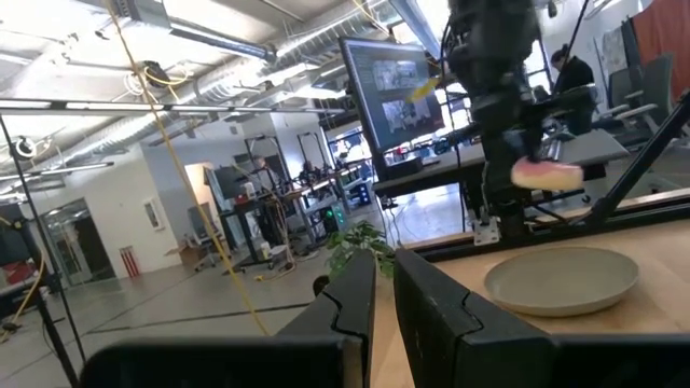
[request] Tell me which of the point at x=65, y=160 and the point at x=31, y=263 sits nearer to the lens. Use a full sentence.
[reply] The nearer to the camera, of the point at x=65, y=160 and the point at x=31, y=263, is the point at x=31, y=263.
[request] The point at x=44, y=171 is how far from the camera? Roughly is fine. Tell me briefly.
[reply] The point at x=44, y=171 lies at roughly 5.0m from the camera.
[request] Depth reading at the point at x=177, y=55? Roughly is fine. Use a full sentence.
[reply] The camera sees the point at x=177, y=55 at a depth of 4.1m.
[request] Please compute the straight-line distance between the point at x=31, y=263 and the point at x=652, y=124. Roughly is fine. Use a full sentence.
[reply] As the crow flies, the point at x=31, y=263 to the point at x=652, y=124 is 4.6m.
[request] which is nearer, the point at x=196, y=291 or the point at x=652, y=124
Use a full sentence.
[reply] The point at x=196, y=291 and the point at x=652, y=124 differ in depth, and the closer of them is the point at x=652, y=124.
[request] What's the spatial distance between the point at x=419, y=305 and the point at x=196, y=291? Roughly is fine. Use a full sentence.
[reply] A string stretched from the point at x=419, y=305 to the point at x=196, y=291 would measure 4.7m.
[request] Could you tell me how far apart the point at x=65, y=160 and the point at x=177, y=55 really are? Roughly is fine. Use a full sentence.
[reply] As the crow flies, the point at x=65, y=160 to the point at x=177, y=55 is 2.7m.
